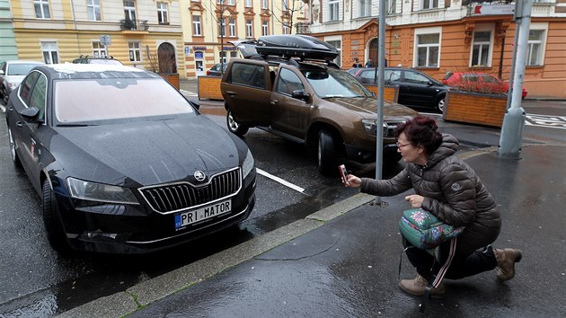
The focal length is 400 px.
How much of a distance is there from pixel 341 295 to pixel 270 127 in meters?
5.09

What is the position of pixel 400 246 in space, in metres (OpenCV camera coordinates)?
(1.10, 0.82, 3.73)

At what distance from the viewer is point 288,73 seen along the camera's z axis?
720cm

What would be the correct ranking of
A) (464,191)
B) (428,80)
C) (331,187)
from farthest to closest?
1. (428,80)
2. (331,187)
3. (464,191)

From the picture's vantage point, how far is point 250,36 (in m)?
48.9

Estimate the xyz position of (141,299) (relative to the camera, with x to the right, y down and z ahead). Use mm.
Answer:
(-1052, 1045, 2947)

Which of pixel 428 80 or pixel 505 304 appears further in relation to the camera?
pixel 428 80

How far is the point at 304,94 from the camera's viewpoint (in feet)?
21.3

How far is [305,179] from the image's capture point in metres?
6.08

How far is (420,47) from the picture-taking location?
2372 cm

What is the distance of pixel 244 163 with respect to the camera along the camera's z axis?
3.94 m

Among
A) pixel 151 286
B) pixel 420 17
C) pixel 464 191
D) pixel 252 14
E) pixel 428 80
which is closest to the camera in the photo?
pixel 464 191

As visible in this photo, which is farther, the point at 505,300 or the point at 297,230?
the point at 297,230

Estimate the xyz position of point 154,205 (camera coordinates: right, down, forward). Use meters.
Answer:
(-1.03, 0.37, 3.17)

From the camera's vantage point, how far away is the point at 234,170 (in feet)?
12.1

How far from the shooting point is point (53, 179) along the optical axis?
10.9 ft

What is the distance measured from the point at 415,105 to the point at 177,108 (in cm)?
1151

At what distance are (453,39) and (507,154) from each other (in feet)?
57.3

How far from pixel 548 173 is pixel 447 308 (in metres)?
4.40

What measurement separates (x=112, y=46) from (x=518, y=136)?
3679cm

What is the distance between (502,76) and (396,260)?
20.9m

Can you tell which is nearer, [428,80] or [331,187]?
[331,187]

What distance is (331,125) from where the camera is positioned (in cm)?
615
